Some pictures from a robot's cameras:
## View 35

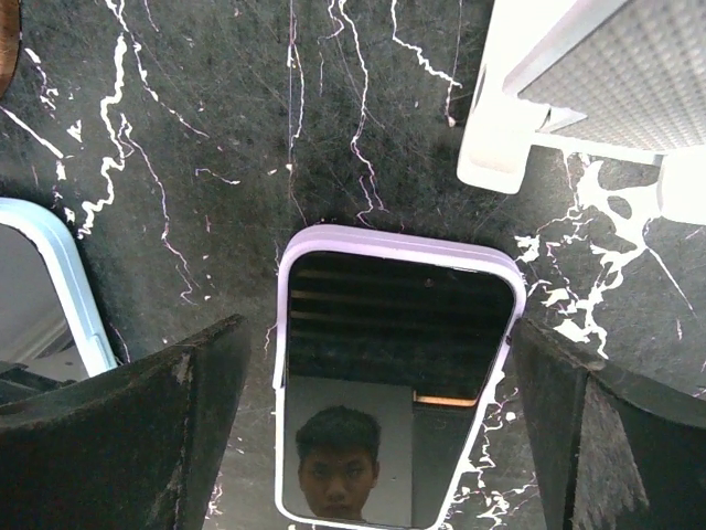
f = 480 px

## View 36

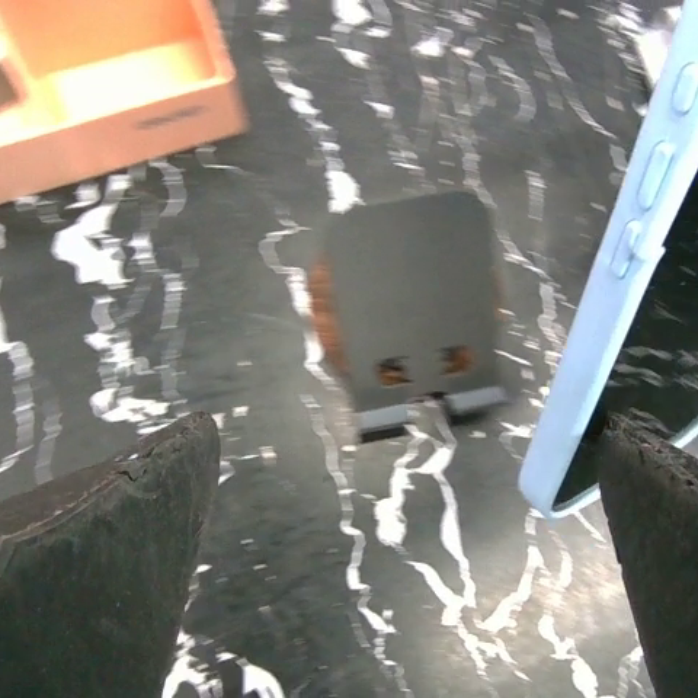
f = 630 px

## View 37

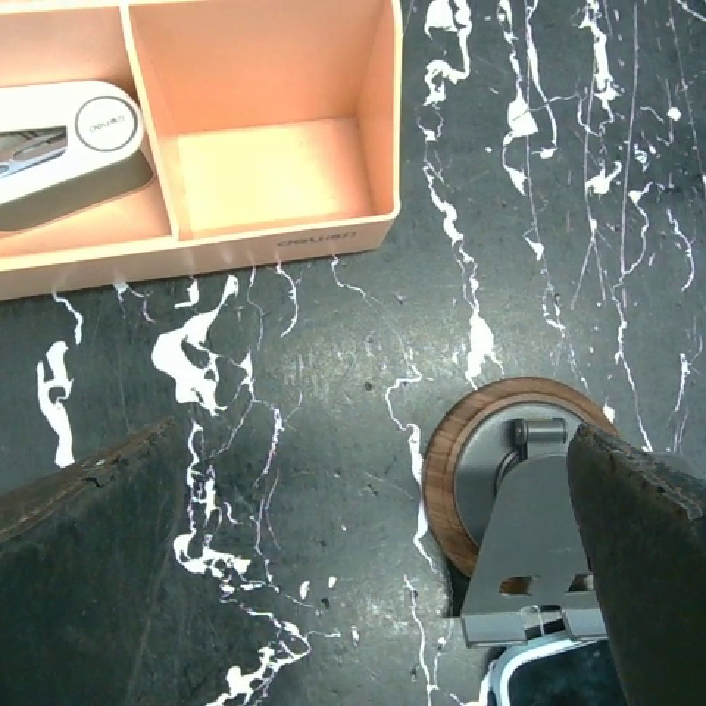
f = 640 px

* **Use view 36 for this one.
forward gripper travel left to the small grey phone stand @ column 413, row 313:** 10 centimetres
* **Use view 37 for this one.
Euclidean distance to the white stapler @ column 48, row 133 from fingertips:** 16 centimetres
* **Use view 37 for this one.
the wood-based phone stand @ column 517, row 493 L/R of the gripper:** right
